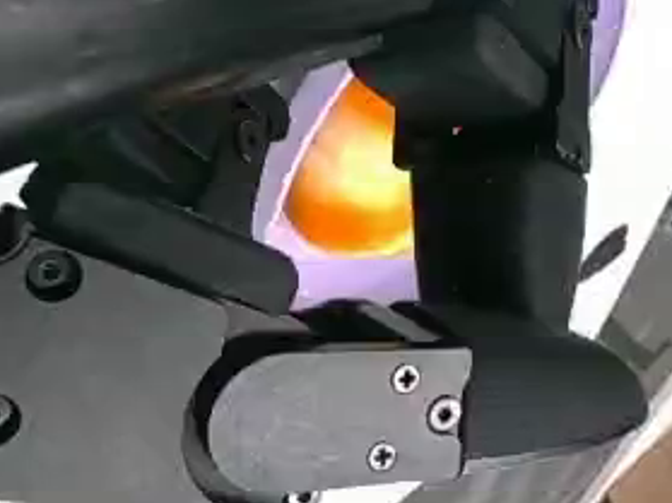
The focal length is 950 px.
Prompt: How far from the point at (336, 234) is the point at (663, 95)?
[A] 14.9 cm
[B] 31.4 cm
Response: B

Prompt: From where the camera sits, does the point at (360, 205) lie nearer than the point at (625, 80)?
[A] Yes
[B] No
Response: A

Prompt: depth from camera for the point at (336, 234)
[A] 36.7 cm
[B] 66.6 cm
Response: A

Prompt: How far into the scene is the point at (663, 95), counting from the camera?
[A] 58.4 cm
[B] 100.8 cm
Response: A

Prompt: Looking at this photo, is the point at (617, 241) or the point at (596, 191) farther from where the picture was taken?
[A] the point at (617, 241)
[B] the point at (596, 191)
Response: A

